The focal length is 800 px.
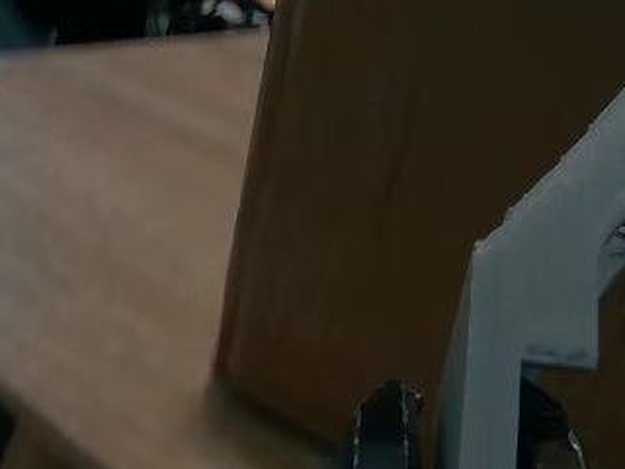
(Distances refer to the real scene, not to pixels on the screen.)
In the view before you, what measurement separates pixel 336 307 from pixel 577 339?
14.0cm

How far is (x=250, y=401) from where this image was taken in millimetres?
248

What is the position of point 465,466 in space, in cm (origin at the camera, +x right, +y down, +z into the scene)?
(1.3, 2.0, 6.7)

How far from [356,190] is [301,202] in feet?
0.054

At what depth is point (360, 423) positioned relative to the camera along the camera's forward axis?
0.087 meters

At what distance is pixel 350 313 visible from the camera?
20.9 centimetres

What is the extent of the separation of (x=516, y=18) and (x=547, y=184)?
0.295 feet

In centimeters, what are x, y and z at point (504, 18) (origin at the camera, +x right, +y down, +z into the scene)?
(3.9, -4.4, 16.3)

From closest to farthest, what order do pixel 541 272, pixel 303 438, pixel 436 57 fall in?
pixel 541 272 < pixel 436 57 < pixel 303 438

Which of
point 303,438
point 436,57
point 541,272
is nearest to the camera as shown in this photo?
point 541,272

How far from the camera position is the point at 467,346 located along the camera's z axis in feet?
0.239

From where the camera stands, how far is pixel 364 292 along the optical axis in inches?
8.04

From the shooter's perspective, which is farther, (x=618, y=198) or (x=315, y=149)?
(x=315, y=149)

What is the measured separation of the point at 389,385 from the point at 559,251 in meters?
0.028

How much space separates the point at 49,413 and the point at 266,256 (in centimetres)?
8.7

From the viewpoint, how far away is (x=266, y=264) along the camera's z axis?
21.8 cm

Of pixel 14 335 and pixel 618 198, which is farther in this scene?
pixel 14 335

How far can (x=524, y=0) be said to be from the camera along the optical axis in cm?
16.0

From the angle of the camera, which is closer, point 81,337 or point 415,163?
point 415,163

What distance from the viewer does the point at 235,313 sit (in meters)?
0.233

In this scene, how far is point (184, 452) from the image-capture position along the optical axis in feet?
0.768

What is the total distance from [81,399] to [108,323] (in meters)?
0.037

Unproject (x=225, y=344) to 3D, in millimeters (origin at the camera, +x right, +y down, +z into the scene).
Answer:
(-26, 34, 244)
